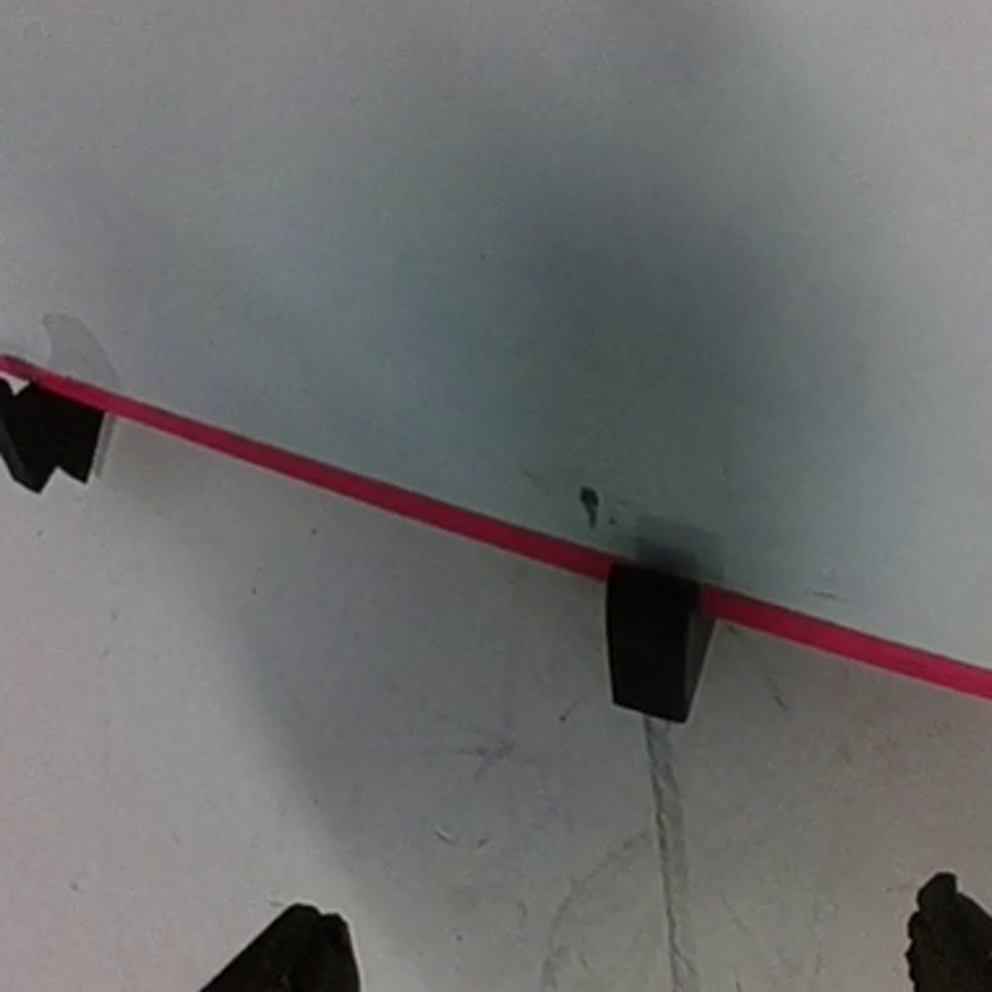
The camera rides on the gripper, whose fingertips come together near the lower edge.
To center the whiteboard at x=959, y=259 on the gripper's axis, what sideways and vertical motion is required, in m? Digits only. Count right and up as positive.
[0.030, 0.073]
